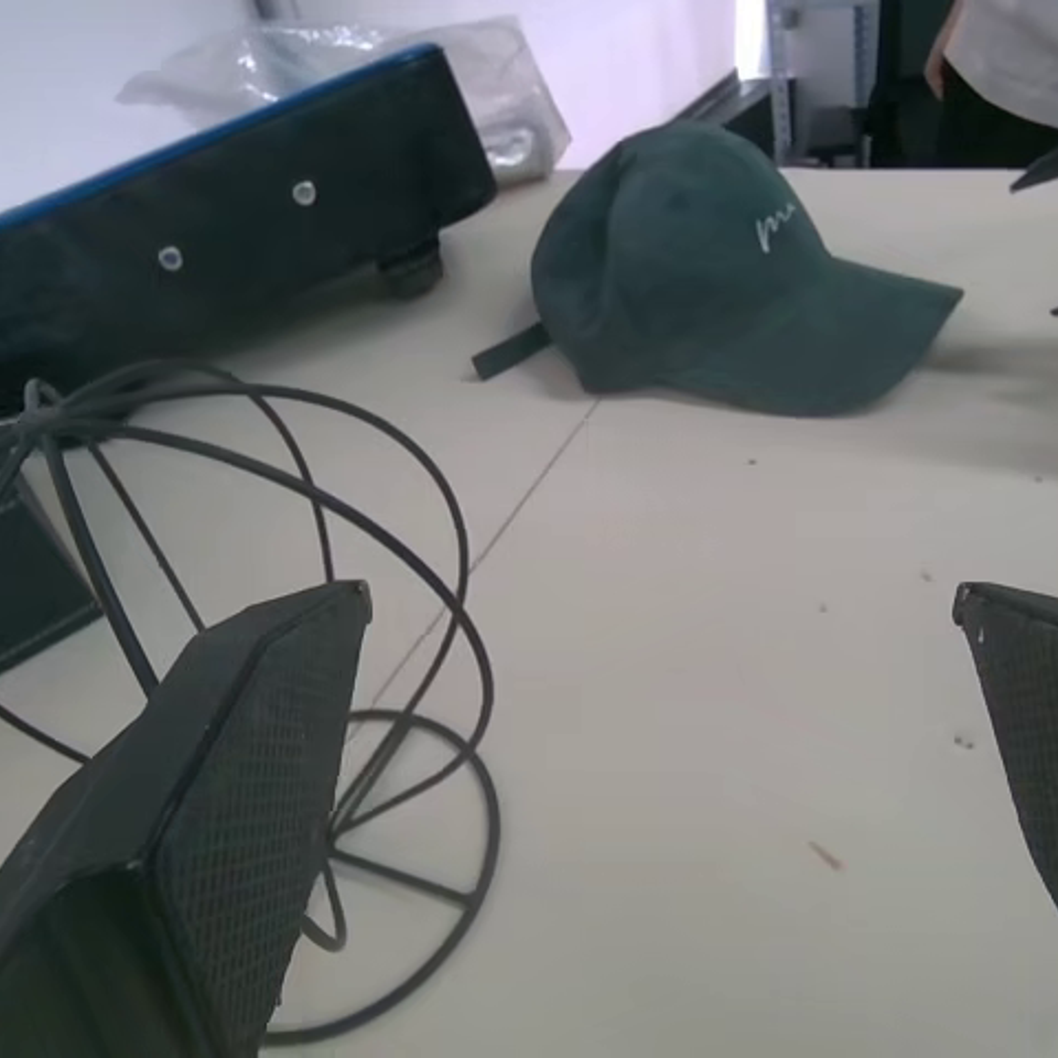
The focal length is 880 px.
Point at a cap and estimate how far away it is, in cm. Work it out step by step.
Location: (739, 276)
Opposite edges: (537, 245), (962, 295)
Span in pixels = sqrt((962 - 537)^2 + (295 - 245)^2) = 428 px
Actual span ≈ 25.1 cm
Distance = focal length * actual span / span in pixels = 880 * 25.1 / 428 = 51.6 cm
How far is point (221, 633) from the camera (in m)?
0.081
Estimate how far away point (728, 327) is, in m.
0.480
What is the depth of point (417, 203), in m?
0.568
